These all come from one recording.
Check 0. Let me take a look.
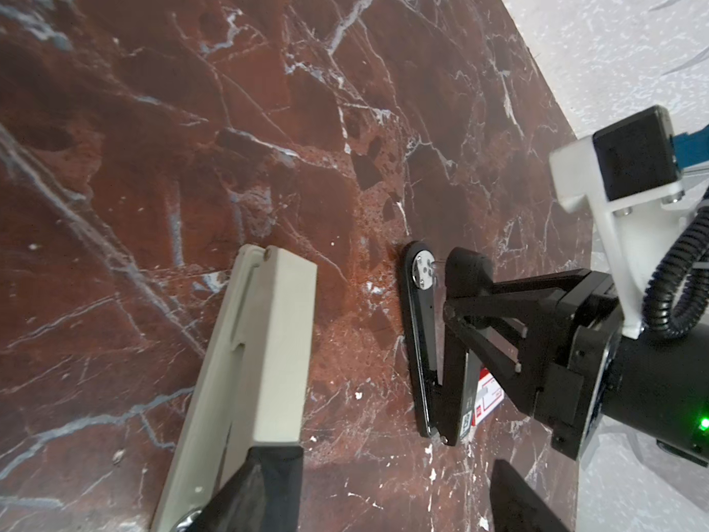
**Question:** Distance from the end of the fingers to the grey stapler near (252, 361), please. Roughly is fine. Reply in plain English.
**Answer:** It's 0.08 metres.

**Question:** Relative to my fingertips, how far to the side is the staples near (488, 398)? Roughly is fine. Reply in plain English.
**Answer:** 0.12 metres to the right, roughly.

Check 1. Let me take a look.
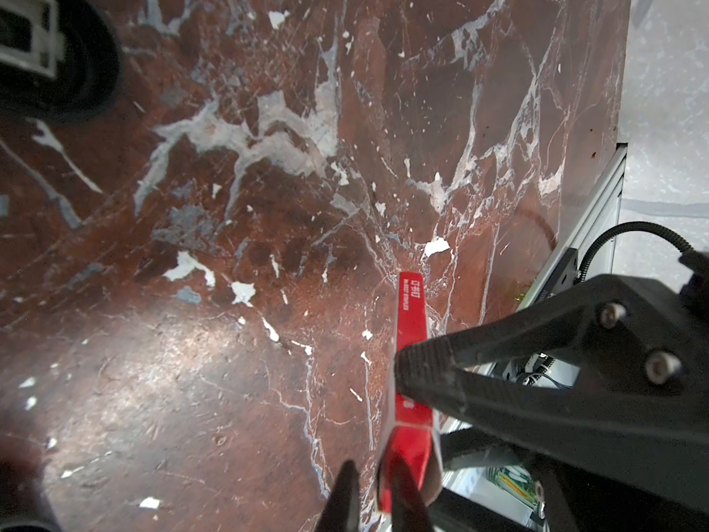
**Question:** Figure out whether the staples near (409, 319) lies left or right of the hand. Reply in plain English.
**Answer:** right

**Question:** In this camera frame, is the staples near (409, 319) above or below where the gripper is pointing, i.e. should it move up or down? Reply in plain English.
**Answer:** Up, as the camera sees it.

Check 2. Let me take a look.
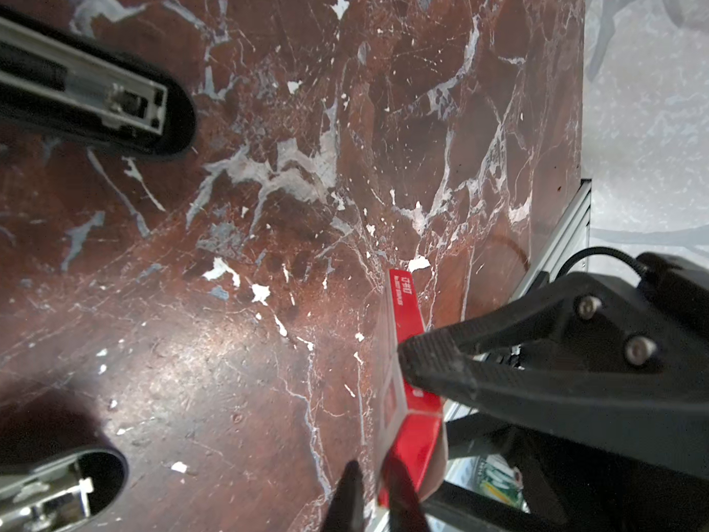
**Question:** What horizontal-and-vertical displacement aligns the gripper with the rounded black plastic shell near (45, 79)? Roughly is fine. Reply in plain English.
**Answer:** Shift it 0.08 metres to the left and 0.09 metres up.

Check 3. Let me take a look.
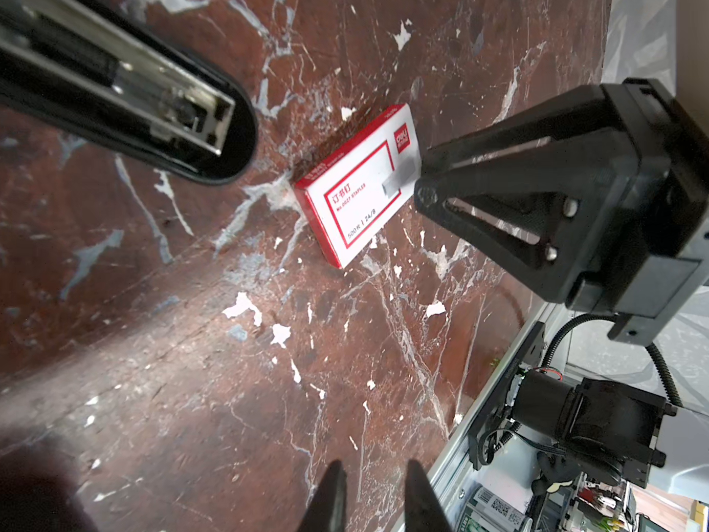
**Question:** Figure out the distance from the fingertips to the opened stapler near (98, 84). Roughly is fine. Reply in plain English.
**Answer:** approx 0.11 metres

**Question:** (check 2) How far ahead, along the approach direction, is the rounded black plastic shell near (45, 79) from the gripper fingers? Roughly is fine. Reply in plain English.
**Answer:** 0.04 metres or so.

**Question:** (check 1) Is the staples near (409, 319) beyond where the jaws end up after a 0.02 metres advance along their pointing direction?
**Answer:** Yes

